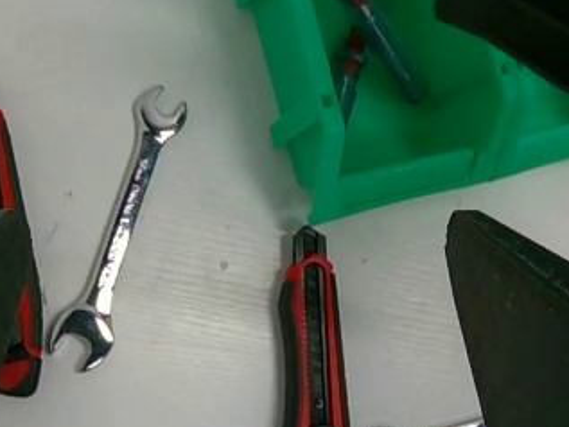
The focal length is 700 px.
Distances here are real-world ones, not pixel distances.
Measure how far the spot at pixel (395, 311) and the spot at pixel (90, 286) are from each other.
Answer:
That's roughly 177 mm.
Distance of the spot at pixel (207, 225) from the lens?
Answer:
Roughly 391 mm from the viewpoint.
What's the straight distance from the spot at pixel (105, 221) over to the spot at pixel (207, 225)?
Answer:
Around 56 mm.
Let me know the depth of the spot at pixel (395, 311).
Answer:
Looks like 424 mm.
